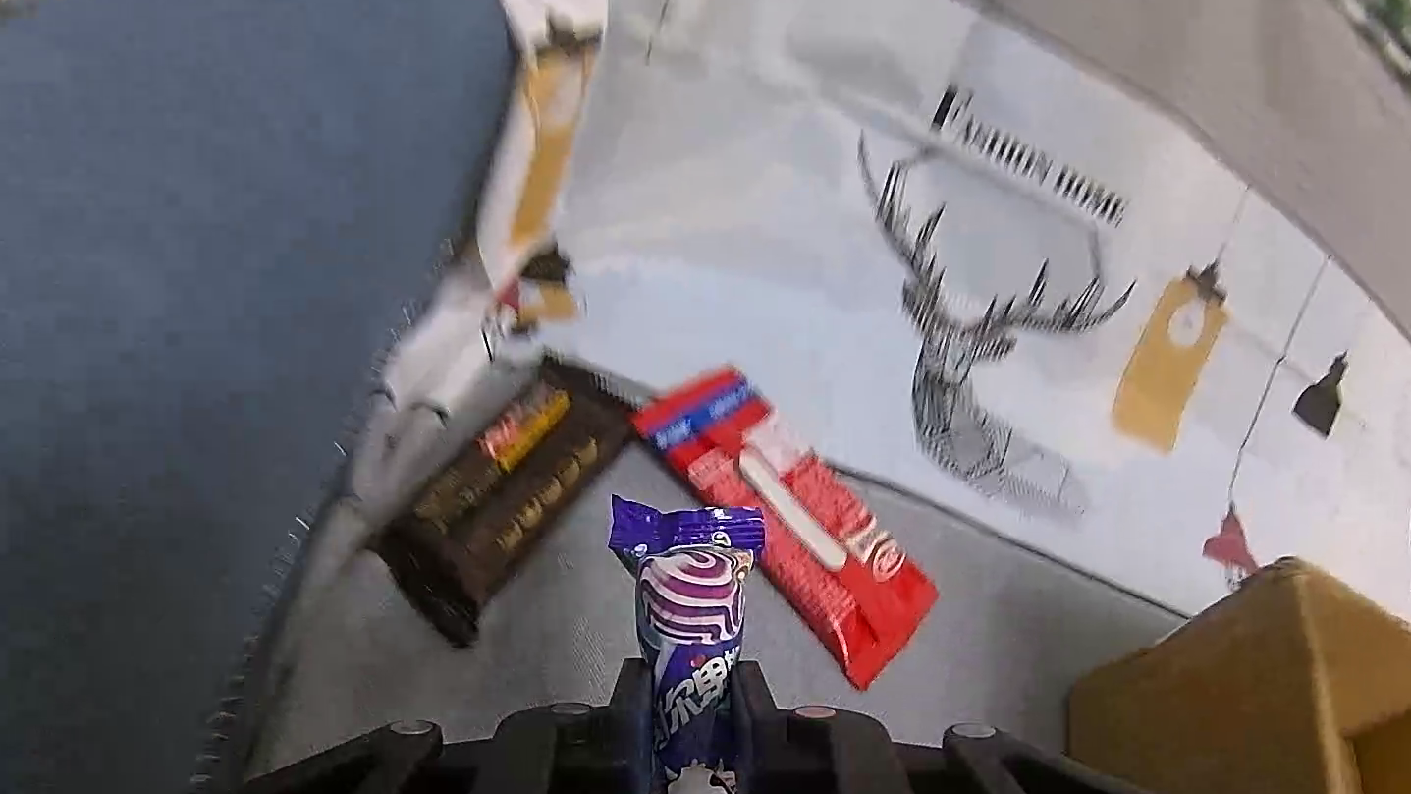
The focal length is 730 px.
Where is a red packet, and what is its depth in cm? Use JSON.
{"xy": [832, 557], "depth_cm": 29.1}
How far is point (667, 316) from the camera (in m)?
0.361
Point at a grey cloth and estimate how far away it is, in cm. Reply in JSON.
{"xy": [199, 176], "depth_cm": 12.6}
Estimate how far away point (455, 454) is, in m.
0.262
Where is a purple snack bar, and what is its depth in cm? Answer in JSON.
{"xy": [690, 561], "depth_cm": 13.7}
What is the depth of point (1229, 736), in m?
0.206
